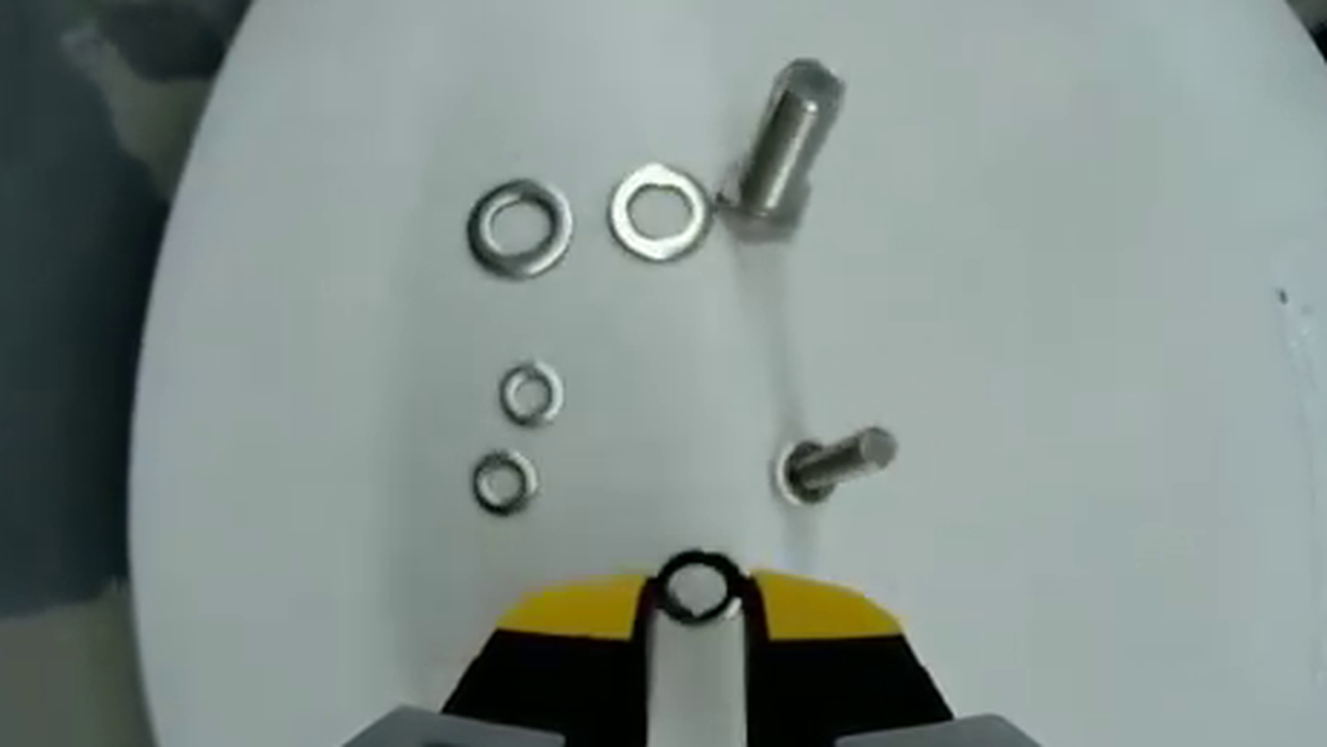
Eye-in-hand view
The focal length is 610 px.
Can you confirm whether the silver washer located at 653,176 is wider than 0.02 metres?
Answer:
Yes
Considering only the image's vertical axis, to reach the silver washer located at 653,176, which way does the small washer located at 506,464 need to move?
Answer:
up
